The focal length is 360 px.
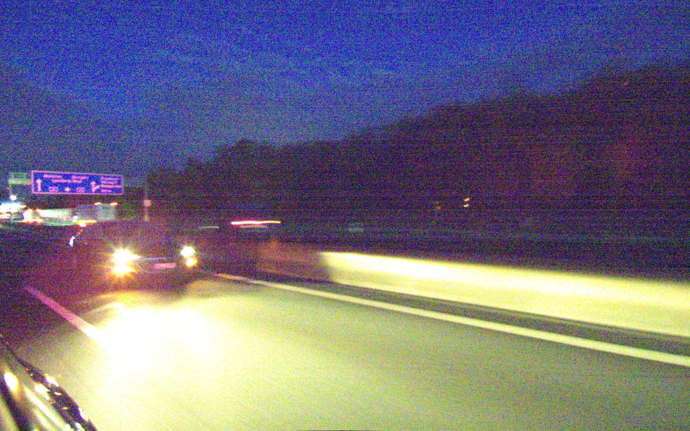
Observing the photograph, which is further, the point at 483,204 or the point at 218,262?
the point at 483,204

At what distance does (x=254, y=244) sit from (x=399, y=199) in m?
26.6

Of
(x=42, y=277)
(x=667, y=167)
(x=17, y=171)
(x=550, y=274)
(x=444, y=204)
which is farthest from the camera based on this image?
(x=17, y=171)

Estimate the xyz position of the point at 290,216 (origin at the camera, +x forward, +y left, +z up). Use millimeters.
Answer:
(24205, 3280, -106)

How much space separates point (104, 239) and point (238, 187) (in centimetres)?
4590

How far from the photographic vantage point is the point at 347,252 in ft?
27.4

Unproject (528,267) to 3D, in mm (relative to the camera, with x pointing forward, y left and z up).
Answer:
(5798, -3061, -835)

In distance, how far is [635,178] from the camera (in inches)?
929

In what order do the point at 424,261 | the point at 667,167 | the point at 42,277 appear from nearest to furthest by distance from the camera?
1. the point at 424,261
2. the point at 42,277
3. the point at 667,167

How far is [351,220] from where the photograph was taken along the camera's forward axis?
3766 cm

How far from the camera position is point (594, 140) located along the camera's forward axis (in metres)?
23.3

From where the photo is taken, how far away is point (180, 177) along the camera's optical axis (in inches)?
2788

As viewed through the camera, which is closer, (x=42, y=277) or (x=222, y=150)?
(x=42, y=277)

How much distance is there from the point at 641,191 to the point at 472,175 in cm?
1157

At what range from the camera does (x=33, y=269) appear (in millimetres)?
11051

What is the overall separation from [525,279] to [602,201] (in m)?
24.2

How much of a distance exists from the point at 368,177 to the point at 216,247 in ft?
90.4

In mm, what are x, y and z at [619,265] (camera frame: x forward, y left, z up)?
(5070, -3954, -698)

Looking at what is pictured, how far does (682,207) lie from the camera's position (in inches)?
846

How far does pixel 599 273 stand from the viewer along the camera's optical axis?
5185 mm

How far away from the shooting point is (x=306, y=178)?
4256 cm

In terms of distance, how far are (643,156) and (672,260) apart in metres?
28.8

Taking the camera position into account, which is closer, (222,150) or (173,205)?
(173,205)
